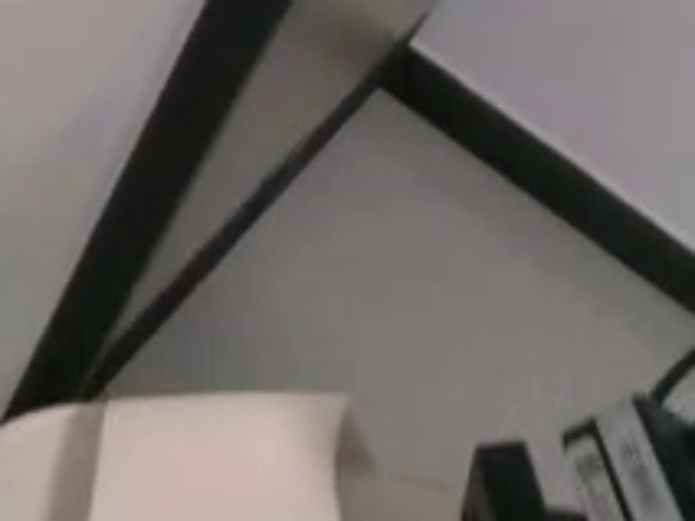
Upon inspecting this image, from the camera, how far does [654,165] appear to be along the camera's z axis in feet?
4.187

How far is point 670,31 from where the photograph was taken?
1174mm

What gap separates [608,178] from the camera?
1311mm

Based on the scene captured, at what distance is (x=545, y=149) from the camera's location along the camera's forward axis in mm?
1321

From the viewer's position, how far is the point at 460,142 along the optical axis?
1360 mm

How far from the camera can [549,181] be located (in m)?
1.347
